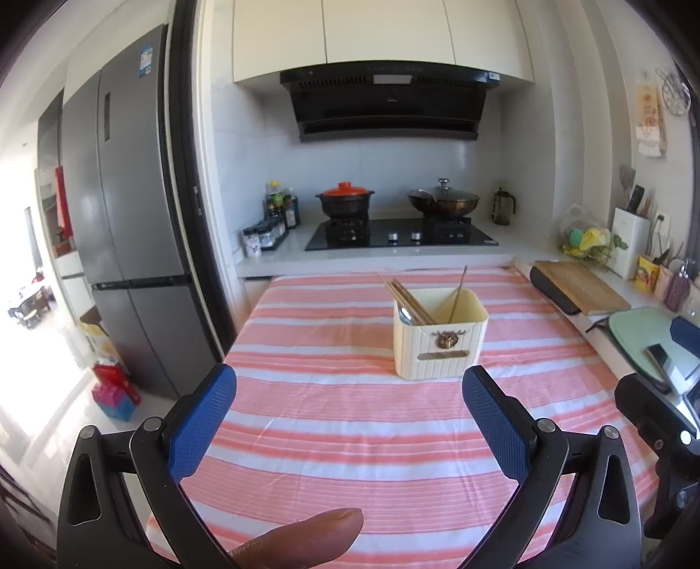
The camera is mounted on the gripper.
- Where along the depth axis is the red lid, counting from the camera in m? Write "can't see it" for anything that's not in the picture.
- 1.056 m
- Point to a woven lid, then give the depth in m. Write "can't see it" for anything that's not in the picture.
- can't see it
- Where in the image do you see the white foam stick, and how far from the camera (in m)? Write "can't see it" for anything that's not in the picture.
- can't see it
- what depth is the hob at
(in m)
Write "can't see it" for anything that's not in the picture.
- 1.076 m
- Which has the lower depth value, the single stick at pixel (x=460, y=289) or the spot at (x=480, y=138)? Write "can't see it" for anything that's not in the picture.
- The single stick at pixel (x=460, y=289)
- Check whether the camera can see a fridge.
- Yes
